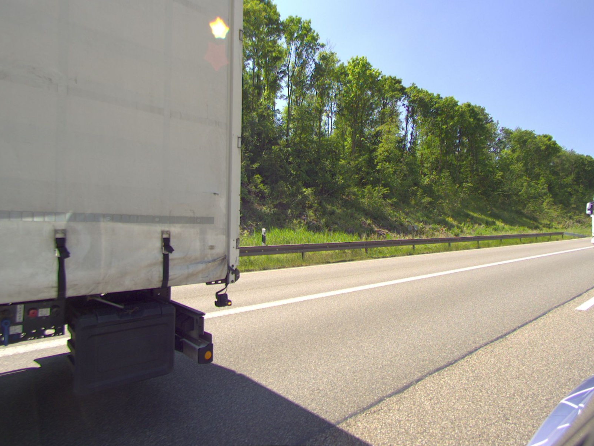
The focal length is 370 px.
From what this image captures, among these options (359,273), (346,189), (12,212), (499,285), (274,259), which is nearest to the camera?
(12,212)

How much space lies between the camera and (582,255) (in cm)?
1743

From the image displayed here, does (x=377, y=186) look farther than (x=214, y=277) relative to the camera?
Yes

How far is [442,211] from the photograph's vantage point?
205 ft

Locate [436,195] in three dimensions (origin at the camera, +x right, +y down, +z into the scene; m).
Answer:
(23.92, -4.61, 64.95)

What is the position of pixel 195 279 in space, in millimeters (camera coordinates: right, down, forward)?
(-2668, 1422, 9536)

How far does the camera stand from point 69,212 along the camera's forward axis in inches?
81.4

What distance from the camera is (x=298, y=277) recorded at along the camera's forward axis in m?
9.96

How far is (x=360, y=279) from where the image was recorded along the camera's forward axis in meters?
9.82

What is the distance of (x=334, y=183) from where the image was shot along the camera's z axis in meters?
50.1

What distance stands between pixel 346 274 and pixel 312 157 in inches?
1629

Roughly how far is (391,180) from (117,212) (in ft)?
216

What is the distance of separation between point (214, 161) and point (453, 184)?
4946 cm

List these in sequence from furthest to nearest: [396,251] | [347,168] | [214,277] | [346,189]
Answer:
[347,168] → [346,189] → [396,251] → [214,277]

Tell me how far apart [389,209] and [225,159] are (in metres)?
24.7

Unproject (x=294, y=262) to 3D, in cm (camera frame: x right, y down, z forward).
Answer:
(-9, 132, 1298)

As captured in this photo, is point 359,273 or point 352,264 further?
point 352,264

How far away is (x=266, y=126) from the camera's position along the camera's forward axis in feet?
10.7

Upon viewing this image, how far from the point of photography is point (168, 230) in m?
24.2

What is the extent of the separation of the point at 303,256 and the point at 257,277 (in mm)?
3998

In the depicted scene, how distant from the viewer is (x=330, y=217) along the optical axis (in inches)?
1588

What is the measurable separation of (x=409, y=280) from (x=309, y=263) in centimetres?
437

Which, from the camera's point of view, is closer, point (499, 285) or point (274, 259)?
point (499, 285)
